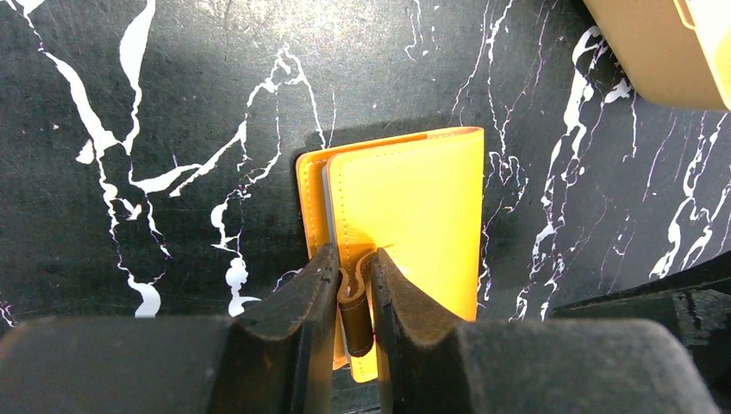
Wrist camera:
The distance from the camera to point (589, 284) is 25.2 centimeters.
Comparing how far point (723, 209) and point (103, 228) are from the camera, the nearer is point (103, 228).
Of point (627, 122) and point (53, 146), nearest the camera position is point (53, 146).
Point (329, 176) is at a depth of 13.1 centimeters.
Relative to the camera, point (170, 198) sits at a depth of 13.1 centimeters.
